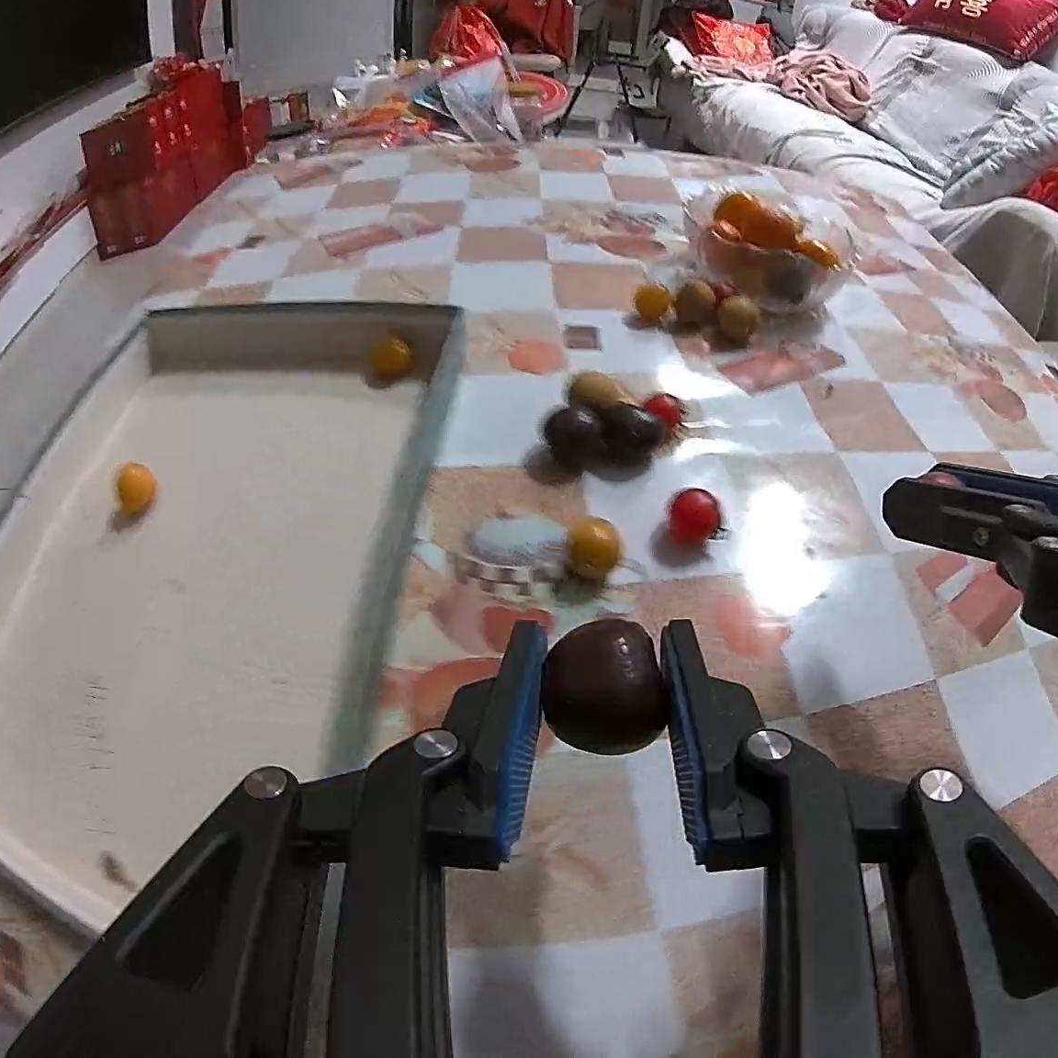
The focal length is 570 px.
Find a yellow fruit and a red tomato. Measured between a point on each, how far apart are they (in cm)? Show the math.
Yellow fruit: pixel (593, 546), depth ≈ 20.5 cm
Red tomato: pixel (692, 512), depth ≈ 22.0 cm
Gap across the image ≈ 4.0 cm
Depth gap = 22.0 - 20.5 = 1.5 cm
Straight-line distance = √(gap across the image² + depth gap²) = √(4.0² + 1.5²) = 4.3 cm
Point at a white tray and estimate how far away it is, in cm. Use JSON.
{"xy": [168, 561], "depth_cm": 18.3}
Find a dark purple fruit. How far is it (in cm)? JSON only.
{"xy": [603, 691], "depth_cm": 10.4}
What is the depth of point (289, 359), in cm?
27.3
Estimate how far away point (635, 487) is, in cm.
24.5
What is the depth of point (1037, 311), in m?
0.619
